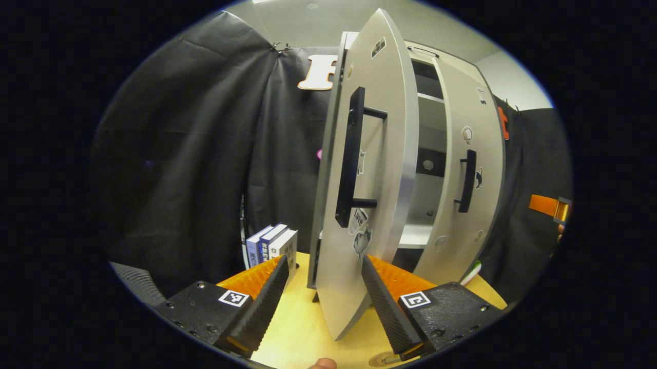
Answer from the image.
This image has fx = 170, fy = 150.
[INFO] deeper of the spot at pixel (258, 204) and the spot at pixel (226, 140): the spot at pixel (258, 204)
[INFO] deeper of the spot at pixel (190, 217) and the spot at pixel (219, 211): the spot at pixel (219, 211)
[INFO] deeper of the spot at pixel (248, 175) and the spot at pixel (237, 142): the spot at pixel (248, 175)
[INFO] viewer distance to the spot at pixel (439, 92): 429 mm
[INFO] point-to-point distance the spot at pixel (237, 142)–the spot at pixel (190, 217): 375 mm
[INFO] direct distance the spot at pixel (258, 204)–the spot at pixel (219, 211): 204 mm
